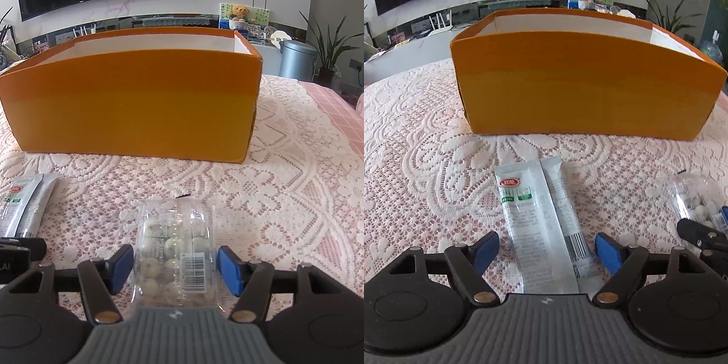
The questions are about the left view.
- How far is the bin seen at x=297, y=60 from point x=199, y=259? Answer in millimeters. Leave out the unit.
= 1575
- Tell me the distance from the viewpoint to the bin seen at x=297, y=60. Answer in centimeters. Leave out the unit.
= 123.4
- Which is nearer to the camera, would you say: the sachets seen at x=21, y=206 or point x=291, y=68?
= sachets seen at x=21, y=206
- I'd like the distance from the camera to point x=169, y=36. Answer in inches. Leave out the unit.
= 13.1
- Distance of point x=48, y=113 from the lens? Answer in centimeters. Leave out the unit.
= 22.0
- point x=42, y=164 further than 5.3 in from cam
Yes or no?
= yes
